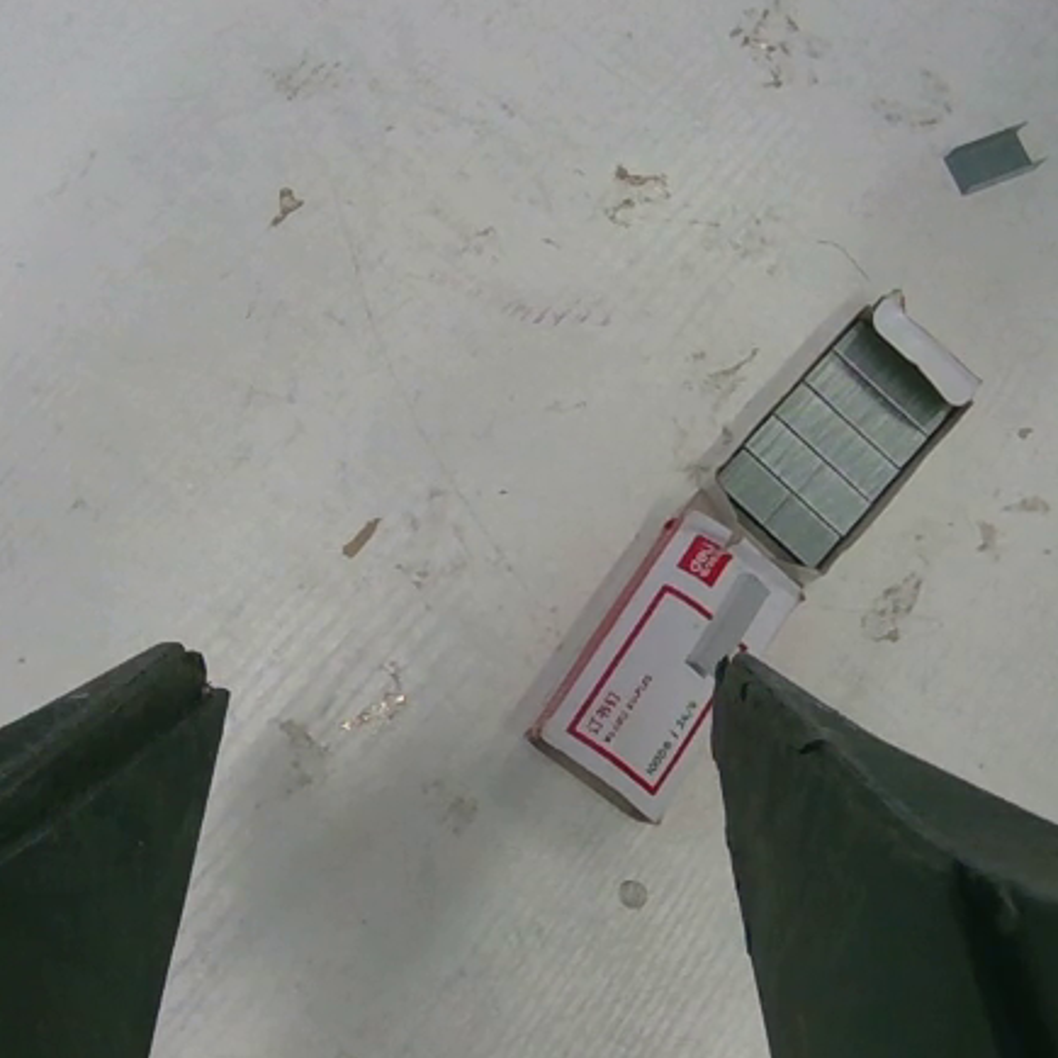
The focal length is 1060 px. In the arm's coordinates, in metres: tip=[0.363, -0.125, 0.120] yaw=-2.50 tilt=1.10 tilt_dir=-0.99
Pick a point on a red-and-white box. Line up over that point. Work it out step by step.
Red-and-white box: pixel (701, 604)
Where the gripper would land: (421, 713)
Offset right in the picture ~ 0.065 m
Offset up in the picture ~ 0.025 m
Picture right, in the arm's axes = (cos(yaw), sin(yaw)) = (cos(-2.50), sin(-2.50)) = (-0.801, -0.598)
Picture up, in the arm's axes = (-sin(yaw), cos(yaw)) = (0.598, -0.801)
Move = offset right * picture right + offset up * picture up = 0.065 * (-0.801, -0.598) + 0.025 * (0.598, -0.801) = (-0.037, -0.059) m
Goal = tip + move = (0.363, -0.125) + (-0.037, -0.059) = (0.326, -0.184) m
Length of the move = sqrt((-0.037)**2 + (-0.059)**2) = 0.070 m
Lined up to begin with (within 0.02 m)? 0.070 >= 0.02, so no
